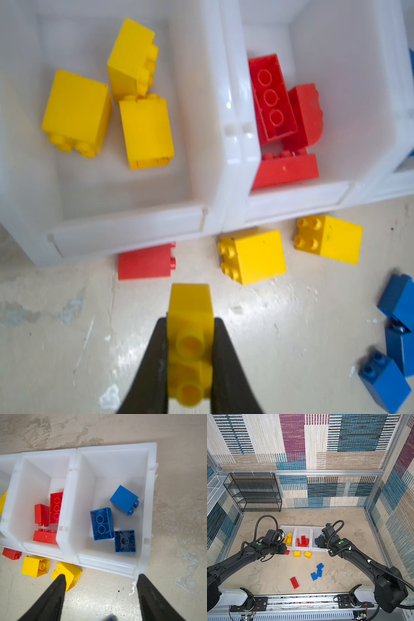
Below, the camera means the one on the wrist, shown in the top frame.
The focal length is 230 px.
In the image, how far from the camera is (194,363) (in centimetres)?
7.9

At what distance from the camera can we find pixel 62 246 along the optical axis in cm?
13.0

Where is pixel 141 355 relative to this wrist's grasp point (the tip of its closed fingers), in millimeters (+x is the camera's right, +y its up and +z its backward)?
(-46, -58, -82)

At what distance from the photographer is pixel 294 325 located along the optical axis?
0.216m

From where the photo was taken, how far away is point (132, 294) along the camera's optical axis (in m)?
0.178

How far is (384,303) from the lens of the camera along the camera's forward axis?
23.9cm

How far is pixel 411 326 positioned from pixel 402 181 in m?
0.136

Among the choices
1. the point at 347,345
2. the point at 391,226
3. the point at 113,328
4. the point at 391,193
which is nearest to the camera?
the point at 113,328

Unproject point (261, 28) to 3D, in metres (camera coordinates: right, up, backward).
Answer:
(0.049, 0.152, -0.209)

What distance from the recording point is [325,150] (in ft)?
0.661

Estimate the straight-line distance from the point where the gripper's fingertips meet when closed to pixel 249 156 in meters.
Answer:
0.083

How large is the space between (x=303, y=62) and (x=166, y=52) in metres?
0.124

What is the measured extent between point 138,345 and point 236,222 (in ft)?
0.383

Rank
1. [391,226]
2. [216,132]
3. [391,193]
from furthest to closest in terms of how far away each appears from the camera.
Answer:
[391,226] → [391,193] → [216,132]

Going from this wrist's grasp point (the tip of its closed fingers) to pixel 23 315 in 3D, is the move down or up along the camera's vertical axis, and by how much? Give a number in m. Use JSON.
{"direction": "down", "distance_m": 0.022}

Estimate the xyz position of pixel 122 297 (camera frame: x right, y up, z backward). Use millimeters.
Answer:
(-65, -64, -176)

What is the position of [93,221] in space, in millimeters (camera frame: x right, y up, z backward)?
(-66, -8, -132)

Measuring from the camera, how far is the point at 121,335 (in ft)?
0.573

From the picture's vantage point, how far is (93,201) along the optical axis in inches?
6.70

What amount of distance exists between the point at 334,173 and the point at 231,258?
10.9 cm

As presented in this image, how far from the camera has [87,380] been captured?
167mm

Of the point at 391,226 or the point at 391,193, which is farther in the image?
the point at 391,226

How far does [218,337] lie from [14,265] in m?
0.158

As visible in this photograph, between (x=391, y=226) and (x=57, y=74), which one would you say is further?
(x=391, y=226)

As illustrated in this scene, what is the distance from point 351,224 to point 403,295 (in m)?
0.102

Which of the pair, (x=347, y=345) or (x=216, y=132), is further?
(x=347, y=345)

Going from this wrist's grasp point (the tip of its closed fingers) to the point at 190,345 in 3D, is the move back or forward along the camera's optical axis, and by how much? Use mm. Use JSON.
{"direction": "back", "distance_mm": 17}
